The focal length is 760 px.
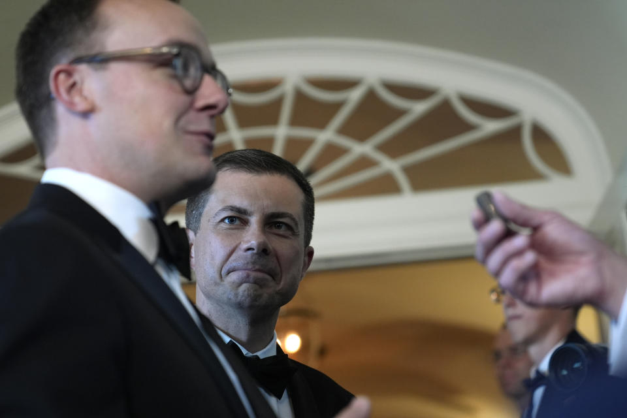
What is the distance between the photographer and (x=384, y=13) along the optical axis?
167 inches

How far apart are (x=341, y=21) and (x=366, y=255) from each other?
136cm

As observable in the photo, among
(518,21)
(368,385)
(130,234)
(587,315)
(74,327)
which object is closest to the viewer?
(74,327)

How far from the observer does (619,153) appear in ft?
14.1

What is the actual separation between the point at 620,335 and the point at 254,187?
93cm

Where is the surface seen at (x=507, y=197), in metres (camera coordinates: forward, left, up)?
(1.16, -0.30, 0.02)

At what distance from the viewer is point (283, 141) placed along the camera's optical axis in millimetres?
4559

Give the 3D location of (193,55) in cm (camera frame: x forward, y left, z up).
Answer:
(118, 19, 24)

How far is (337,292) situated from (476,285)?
155cm

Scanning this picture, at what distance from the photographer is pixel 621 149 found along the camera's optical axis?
4262 millimetres

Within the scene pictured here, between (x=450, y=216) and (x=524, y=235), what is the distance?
11.0 feet

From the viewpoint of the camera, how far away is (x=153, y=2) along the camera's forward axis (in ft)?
3.96

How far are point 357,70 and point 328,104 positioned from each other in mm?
265

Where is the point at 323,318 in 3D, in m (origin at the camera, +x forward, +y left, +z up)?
(9.44, -0.13, -1.36)

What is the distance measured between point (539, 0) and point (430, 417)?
1006 centimetres

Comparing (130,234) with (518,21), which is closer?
(130,234)

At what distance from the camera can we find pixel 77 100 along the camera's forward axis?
113cm

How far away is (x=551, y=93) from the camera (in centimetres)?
453

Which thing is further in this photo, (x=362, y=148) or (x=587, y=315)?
(x=587, y=315)

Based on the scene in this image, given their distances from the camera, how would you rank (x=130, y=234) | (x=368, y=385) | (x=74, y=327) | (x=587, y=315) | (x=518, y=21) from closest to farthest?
(x=74, y=327) < (x=130, y=234) < (x=518, y=21) < (x=587, y=315) < (x=368, y=385)

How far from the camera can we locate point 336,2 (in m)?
4.20

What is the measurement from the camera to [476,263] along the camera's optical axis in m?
7.41

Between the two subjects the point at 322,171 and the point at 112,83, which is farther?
the point at 322,171
